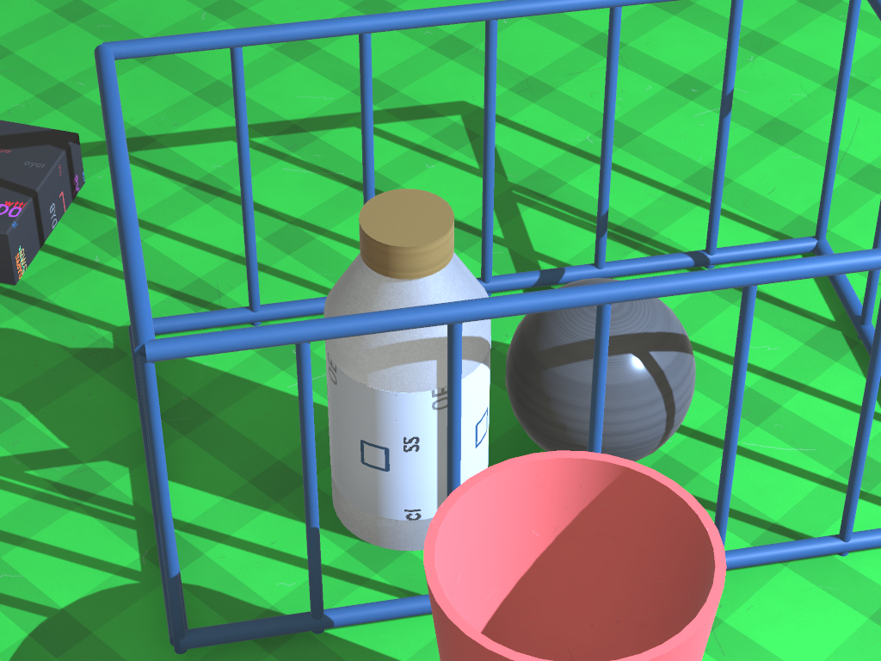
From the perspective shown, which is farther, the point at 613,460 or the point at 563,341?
the point at 563,341

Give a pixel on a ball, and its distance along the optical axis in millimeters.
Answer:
[632,382], 719 millimeters

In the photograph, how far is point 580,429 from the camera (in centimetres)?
72.5

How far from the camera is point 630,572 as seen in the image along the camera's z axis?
0.626 m

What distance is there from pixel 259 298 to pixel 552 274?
0.115m

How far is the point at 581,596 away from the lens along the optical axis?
63.8 cm

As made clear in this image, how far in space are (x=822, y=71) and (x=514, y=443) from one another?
0.919 ft

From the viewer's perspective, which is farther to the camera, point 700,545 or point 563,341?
point 563,341

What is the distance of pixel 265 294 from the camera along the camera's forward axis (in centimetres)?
83.6

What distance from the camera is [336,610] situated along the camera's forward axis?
0.701m

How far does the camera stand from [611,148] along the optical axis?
0.800 m

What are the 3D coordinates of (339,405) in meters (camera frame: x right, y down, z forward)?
(-0.033, 0.025, 0.704)

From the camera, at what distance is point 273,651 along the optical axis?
27.46 inches

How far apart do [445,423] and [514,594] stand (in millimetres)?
82

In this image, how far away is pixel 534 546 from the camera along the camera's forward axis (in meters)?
0.627

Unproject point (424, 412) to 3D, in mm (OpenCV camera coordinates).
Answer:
(-5, 27, 690)

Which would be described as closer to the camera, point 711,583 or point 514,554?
point 711,583

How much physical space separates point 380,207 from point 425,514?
0.364 ft
